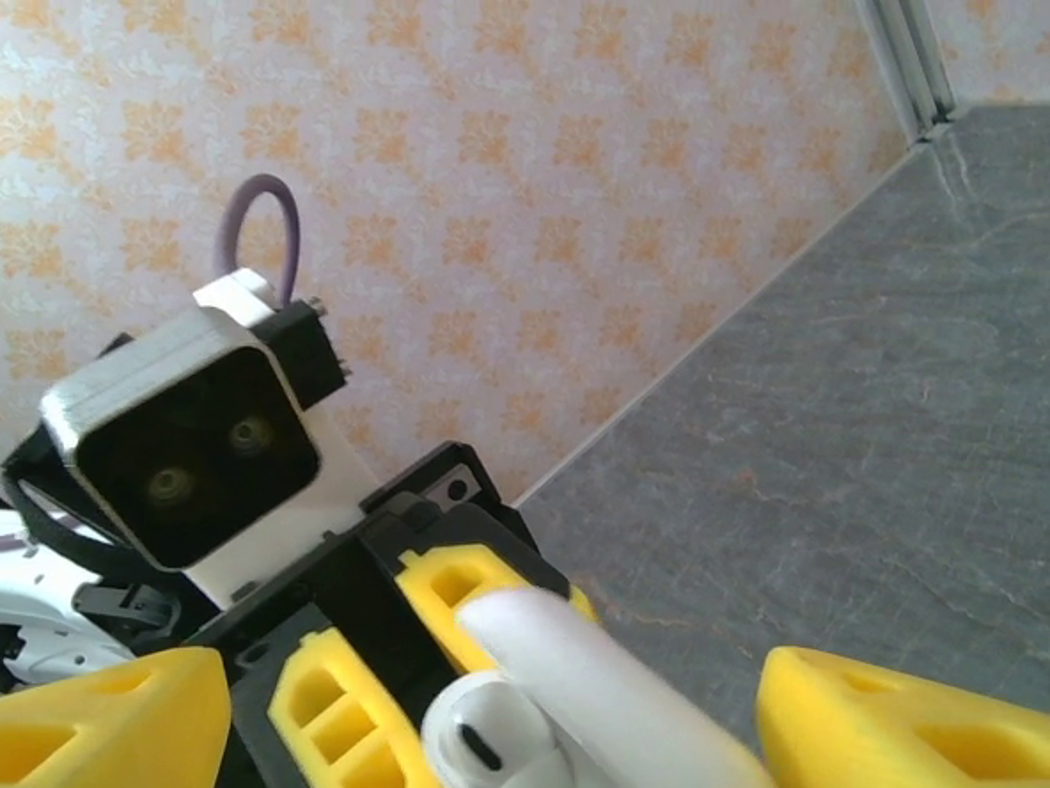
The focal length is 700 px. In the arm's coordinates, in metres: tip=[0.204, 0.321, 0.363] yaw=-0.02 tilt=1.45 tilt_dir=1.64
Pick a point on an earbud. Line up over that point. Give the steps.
Earbud: at (501, 744)
Going straight down, the gripper lands at: (552, 728)
Offset right in the image: about -0.008 m
Offset up in the image: about 0.000 m
Image right, in the arm's axes = (cos(yaw), sin(yaw)) = (cos(-0.02), sin(-0.02)) = (1.000, -0.020)
Image up, in the arm's axes = (-sin(yaw), cos(yaw)) = (0.020, 1.000)
Move = offset right * image right + offset up * image up = -0.008 * (1.000, -0.020) + 0.000 * (0.020, 1.000) = (-0.008, 0.000) m
Target = tip + move = (0.204, 0.321) + (-0.008, 0.000) = (0.196, 0.321) m
Length of the move = sqrt((-0.008)^2 + 0.000^2) = 0.008 m
Lined up before the move (within 0.02 m)? 0.008 < 0.02, so yes
